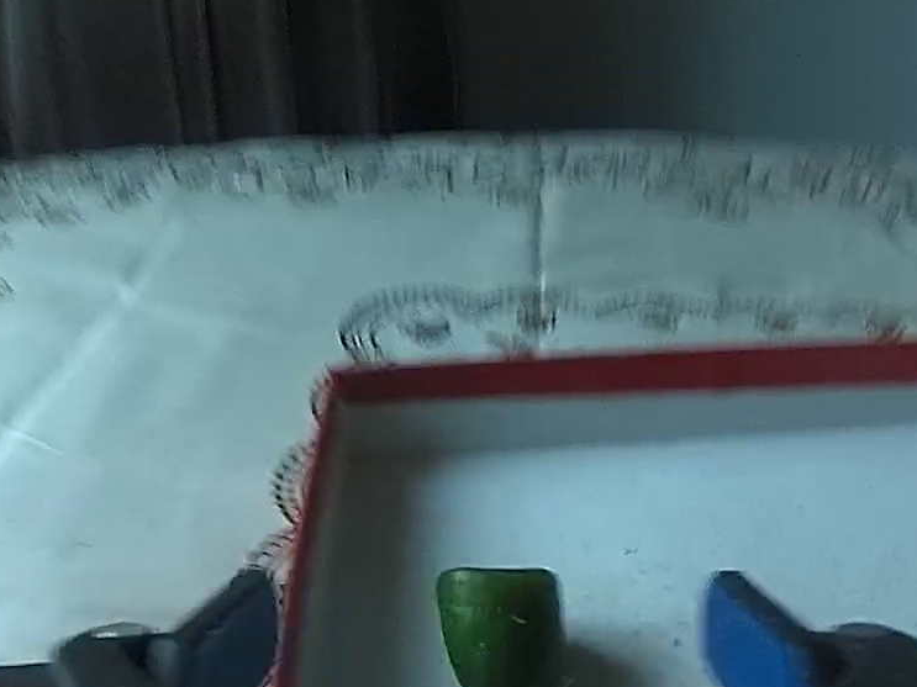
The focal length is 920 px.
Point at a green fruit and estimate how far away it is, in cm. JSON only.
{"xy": [497, 643], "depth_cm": 19.7}
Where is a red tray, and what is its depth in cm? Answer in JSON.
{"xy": [715, 365], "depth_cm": 30.3}
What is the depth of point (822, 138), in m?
1.13
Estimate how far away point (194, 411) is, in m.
0.33
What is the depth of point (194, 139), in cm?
87.8
